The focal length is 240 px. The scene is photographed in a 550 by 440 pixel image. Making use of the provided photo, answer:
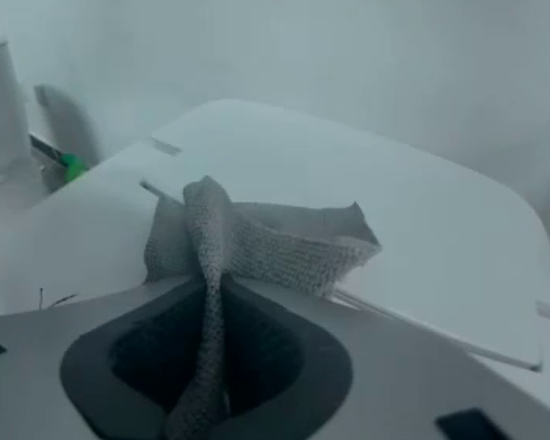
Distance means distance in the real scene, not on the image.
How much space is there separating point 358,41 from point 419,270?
0.294m

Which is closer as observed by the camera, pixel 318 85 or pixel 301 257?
pixel 301 257

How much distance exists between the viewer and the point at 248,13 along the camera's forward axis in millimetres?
277

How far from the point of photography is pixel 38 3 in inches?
11.81

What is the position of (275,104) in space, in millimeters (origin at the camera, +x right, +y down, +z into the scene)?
(7, -194, 375)

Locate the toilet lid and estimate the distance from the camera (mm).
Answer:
(414,212), 182 mm

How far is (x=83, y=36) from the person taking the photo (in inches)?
14.37

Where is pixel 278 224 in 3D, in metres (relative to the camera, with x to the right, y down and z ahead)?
(0.002, 0.003, 0.155)

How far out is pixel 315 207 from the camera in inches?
6.76

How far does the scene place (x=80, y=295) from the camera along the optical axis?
0.332 ft

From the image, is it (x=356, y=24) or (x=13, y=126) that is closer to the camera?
(x=356, y=24)

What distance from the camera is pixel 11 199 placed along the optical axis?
44.2 cm

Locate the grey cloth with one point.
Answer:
[249,246]

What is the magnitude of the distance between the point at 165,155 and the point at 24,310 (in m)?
0.155

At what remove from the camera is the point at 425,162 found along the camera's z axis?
0.231 m

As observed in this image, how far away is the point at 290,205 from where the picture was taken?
0.553 feet

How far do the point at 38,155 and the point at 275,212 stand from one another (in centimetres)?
137.2

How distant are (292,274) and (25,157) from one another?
2.549ft

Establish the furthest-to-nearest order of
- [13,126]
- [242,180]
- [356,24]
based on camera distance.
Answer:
[13,126], [356,24], [242,180]
